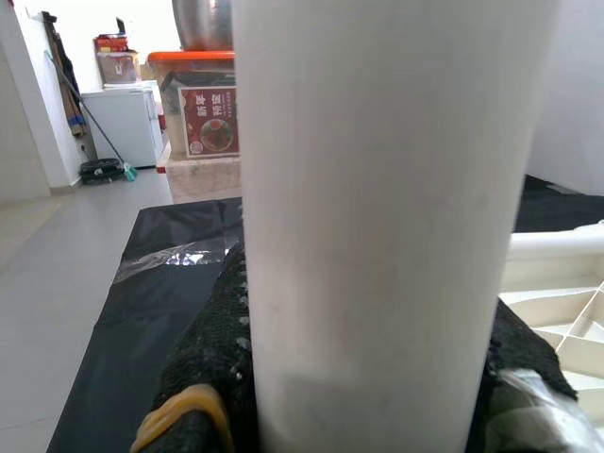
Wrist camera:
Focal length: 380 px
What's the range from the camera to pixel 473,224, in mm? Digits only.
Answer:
55
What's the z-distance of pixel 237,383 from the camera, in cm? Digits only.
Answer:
6.0
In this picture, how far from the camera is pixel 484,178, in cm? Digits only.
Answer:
5.3
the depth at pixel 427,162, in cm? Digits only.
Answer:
5.1
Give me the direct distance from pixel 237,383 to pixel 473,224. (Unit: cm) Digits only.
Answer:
4.3
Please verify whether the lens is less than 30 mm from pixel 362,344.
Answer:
No
